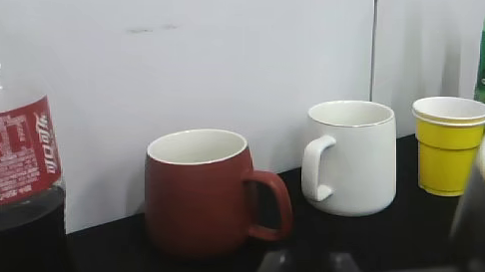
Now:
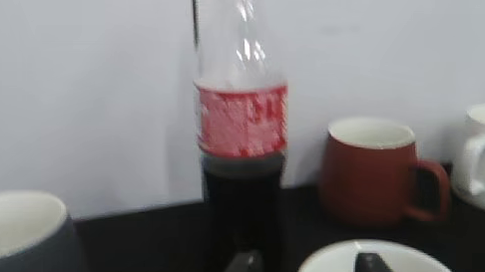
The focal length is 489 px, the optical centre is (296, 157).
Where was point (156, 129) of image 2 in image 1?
out of view
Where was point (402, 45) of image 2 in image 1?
hidden
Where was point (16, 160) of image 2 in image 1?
out of view
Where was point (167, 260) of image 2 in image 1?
out of view
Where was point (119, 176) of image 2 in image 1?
out of view
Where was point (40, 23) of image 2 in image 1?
out of view
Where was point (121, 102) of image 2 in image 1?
out of view
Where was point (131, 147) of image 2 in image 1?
out of view
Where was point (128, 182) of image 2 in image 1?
out of view
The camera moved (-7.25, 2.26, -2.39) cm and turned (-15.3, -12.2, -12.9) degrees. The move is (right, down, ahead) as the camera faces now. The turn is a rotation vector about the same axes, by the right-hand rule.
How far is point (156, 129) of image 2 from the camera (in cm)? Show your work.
Same point in image 1: out of view, so can't triangulate
Estimated depth ≈ 47.8 cm
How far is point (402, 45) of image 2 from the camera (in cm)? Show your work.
Same point in image 1: hidden, so can't triangulate
Estimated depth ≈ 52.6 cm
